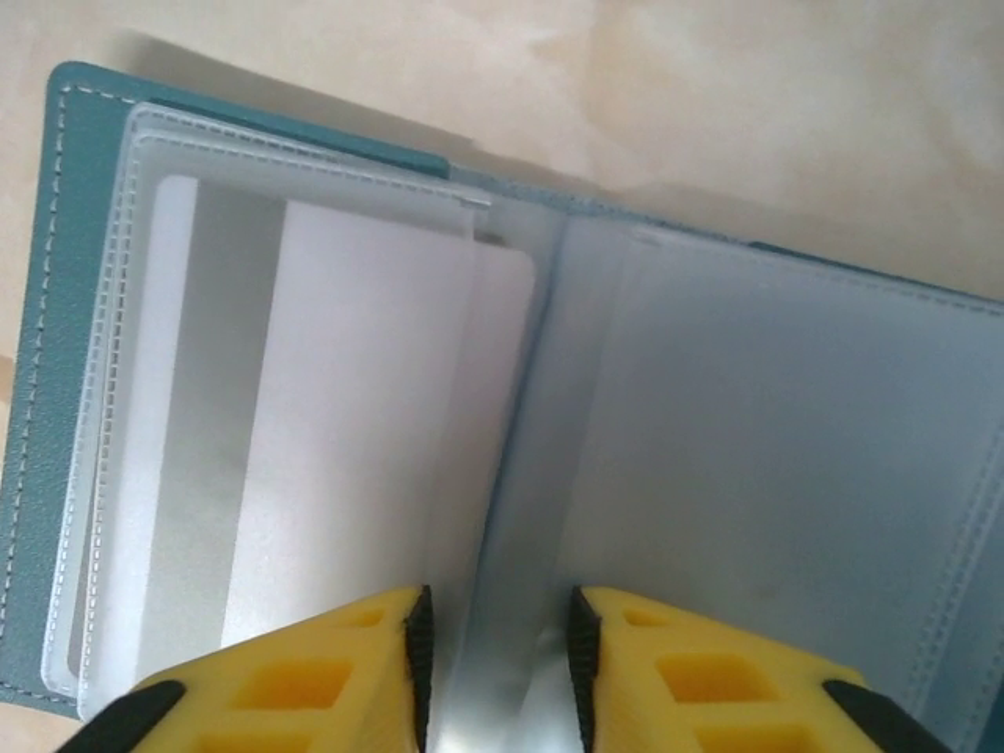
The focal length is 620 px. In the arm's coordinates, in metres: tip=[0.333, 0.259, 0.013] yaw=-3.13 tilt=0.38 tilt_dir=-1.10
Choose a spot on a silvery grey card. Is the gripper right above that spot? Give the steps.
Silvery grey card: pixel (360, 440)
Where the gripper would land: (506, 616)
Error right in the image ≈ -0.021 m
Error up in the image ≈ 0.028 m
Image right, in the arm's axes = (cos(yaw), sin(yaw)) = (cos(-3.13), sin(-3.13)) = (-1.000, -0.012)
Image up, in the arm's axes = (-sin(yaw), cos(yaw)) = (0.012, -1.000)
Move = error right × image right + error up × image up = -0.021 × (-1.000, -0.012) + 0.028 × (0.012, -1.000) = (0.021, -0.028) m
Goal = tip + move = (0.333, 0.259) + (0.021, -0.028) = (0.354, 0.231) m
Length of the move = √(0.021² + (-0.028)²) = 0.035 m
Lined up (within 0.02 m)? 0.035 ≥ 0.02, so no
